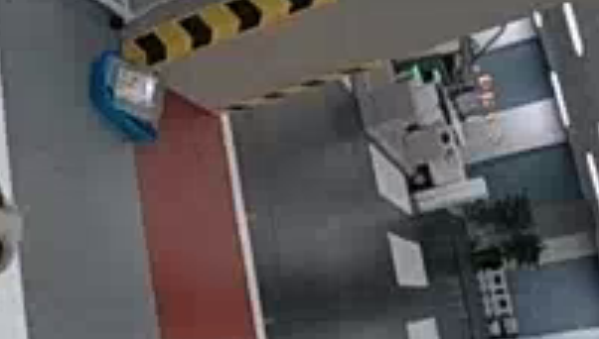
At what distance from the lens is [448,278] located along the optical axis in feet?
33.694

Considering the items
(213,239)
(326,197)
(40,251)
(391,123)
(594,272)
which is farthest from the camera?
(594,272)

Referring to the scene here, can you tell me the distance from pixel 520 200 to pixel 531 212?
348mm

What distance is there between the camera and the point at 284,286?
11.507 feet

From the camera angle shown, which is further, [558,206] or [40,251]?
[558,206]

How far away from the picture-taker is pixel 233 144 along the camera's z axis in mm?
3332

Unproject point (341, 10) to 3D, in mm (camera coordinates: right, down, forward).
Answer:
(133, -545, 2301)

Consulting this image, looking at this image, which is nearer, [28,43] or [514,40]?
[28,43]

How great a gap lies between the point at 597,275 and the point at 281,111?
12.073 metres

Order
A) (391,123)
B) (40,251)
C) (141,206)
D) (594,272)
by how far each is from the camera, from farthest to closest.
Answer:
1. (594,272)
2. (391,123)
3. (141,206)
4. (40,251)

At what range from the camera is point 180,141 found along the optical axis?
2.733 metres

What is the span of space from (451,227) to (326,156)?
25.043ft

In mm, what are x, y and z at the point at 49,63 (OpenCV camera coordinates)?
(-785, -333, 1970)

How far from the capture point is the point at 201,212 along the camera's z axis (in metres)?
2.757

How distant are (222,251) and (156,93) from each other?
35.33 inches

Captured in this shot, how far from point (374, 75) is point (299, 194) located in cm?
333.2

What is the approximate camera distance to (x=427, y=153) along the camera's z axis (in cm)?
871.6

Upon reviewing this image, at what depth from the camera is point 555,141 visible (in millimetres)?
14361

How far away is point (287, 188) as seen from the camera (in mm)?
4002

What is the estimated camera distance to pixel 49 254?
5.751 feet

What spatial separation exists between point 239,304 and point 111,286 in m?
1.001

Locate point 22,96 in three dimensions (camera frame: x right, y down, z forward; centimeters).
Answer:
(-80.5, -21.4, 181.0)

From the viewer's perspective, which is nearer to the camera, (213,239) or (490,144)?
(213,239)
